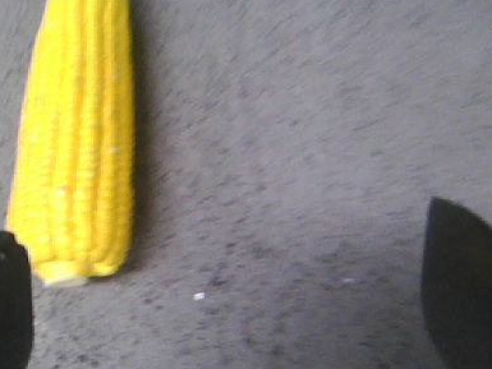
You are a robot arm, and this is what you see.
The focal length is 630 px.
Operator: Does the corn fall inside the right half of the frame?
1) no 2) yes
Robot: 1)
Operator: Of the right or left border of the picture, which does the corn sit nearer to?
1) left 2) right
Robot: 1)
